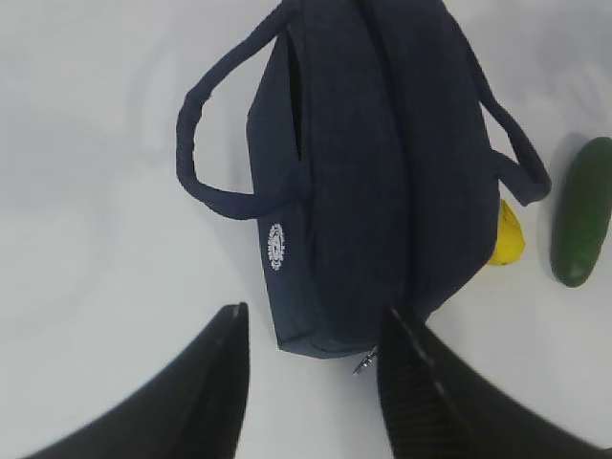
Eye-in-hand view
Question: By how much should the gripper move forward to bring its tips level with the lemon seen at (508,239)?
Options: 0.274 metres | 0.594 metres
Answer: 0.274 metres

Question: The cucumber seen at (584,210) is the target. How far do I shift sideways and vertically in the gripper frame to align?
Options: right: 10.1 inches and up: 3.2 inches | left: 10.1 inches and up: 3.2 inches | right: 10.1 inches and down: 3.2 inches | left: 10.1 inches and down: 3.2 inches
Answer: right: 10.1 inches and down: 3.2 inches

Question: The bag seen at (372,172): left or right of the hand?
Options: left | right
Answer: right

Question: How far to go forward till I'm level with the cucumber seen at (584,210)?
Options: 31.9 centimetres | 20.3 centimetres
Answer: 31.9 centimetres

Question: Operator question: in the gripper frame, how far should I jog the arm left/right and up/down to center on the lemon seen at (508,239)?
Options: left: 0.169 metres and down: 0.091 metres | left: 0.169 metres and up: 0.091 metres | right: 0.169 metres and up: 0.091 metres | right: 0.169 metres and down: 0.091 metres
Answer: right: 0.169 metres and down: 0.091 metres

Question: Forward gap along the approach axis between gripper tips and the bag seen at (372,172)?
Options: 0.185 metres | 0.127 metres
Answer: 0.127 metres

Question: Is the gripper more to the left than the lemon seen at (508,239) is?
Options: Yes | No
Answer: Yes

